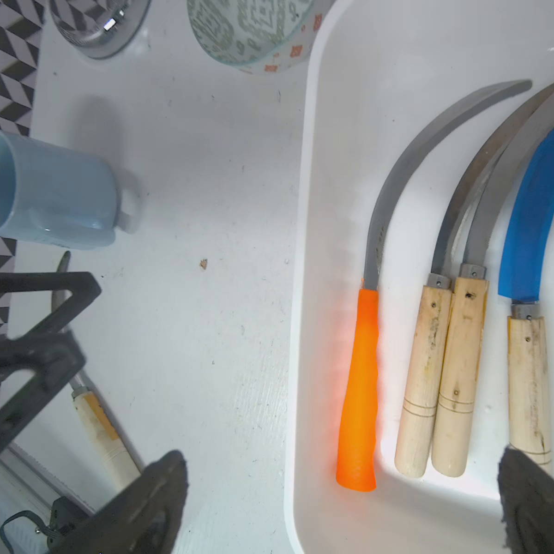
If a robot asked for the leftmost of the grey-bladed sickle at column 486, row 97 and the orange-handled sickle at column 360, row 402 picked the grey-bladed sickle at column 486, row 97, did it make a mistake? Yes.
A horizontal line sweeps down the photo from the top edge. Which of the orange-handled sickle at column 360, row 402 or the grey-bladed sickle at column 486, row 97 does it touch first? The grey-bladed sickle.
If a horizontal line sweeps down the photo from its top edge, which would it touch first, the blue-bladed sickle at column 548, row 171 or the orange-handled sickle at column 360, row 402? The blue-bladed sickle.
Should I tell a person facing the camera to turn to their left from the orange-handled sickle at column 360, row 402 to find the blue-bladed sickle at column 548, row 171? Yes.
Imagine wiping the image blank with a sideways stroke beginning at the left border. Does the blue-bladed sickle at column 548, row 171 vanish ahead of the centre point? No.
